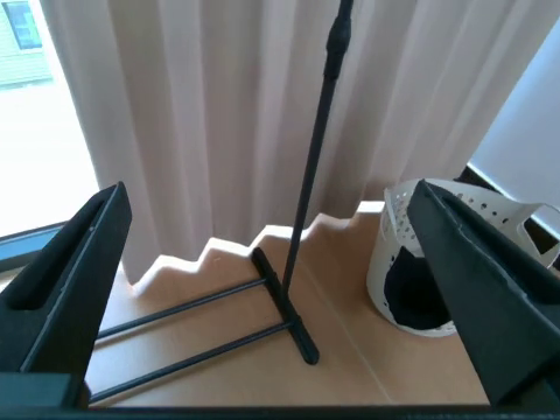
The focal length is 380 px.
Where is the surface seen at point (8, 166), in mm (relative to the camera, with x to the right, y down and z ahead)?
(-745, -121, 974)

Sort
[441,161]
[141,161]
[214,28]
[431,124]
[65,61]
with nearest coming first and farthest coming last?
[65,61], [214,28], [141,161], [431,124], [441,161]

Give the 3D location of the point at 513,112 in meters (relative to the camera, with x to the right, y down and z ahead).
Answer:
(0.819, -0.344, 1.418)

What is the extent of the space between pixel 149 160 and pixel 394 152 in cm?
81.5

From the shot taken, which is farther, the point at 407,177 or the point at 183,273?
the point at 407,177

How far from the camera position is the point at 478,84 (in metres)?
1.250

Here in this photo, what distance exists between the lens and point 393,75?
1.029 meters

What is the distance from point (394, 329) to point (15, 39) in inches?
49.64

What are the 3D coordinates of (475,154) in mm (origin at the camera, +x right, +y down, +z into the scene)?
(776, -223, 1600)

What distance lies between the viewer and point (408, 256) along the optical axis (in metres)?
0.957

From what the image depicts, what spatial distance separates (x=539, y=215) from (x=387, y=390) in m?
0.866

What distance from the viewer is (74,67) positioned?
26.37 inches

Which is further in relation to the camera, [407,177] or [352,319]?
[407,177]

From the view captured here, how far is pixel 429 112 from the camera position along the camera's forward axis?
1.256 m

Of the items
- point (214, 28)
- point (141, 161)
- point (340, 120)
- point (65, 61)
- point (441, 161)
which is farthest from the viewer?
point (441, 161)

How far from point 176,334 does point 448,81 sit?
3.608ft

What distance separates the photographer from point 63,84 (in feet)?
2.211

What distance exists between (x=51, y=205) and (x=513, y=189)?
1.624 m

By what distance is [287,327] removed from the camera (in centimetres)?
114.4

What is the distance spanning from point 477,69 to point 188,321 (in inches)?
45.17

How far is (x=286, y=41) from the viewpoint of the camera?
0.872 metres

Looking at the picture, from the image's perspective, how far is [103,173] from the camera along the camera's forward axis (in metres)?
0.834

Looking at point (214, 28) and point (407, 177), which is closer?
point (214, 28)
